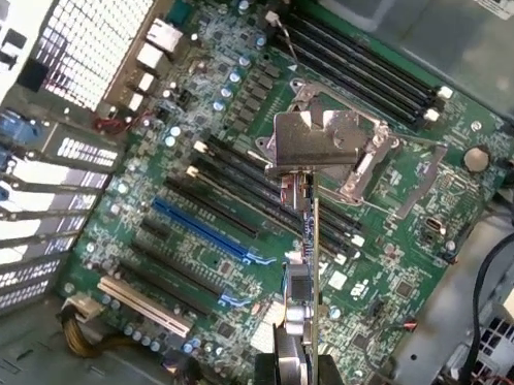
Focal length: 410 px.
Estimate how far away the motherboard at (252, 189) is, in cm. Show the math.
True size ≈ 28.8 cm
Endpoints: (136, 121), (431, 293)
Apparent size = √((431 - 136)² + (293 - 121)²) = 341 px
Distance from the camera = focal length × true size / apparent size = 410 × 28.8 / 341 = 34.6 cm
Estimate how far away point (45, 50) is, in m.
0.210
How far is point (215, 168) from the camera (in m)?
0.335
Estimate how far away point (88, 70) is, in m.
0.266
